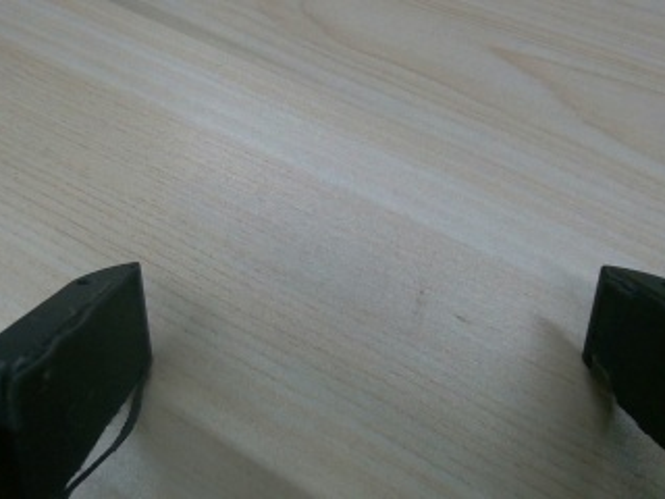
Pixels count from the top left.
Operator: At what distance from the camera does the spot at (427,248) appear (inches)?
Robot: 4.4 in.
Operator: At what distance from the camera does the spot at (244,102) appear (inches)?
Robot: 5.2 in.
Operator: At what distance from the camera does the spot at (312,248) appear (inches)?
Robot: 4.4 in.
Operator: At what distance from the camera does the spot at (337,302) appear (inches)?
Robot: 4.1 in.
